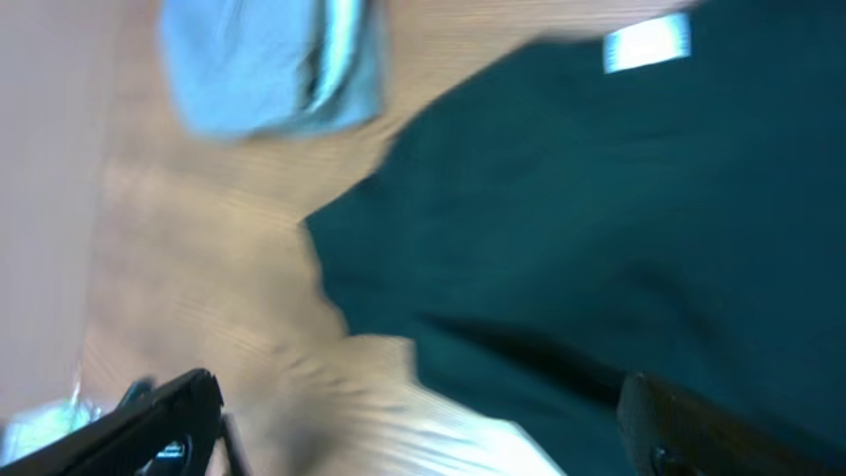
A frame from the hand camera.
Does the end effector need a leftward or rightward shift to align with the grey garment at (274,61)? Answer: Left
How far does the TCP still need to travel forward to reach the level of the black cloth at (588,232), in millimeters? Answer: 250 mm
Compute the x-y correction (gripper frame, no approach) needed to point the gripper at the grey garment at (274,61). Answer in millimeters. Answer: Left: 145 mm and up: 53 mm
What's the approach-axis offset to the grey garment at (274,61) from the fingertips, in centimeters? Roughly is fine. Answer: 38 cm
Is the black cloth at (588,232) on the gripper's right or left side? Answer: Right
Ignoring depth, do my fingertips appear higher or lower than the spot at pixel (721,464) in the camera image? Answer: Higher
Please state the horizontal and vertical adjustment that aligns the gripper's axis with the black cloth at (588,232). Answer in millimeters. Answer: Right: 137 mm and down: 71 mm
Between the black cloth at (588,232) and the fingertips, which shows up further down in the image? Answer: The fingertips
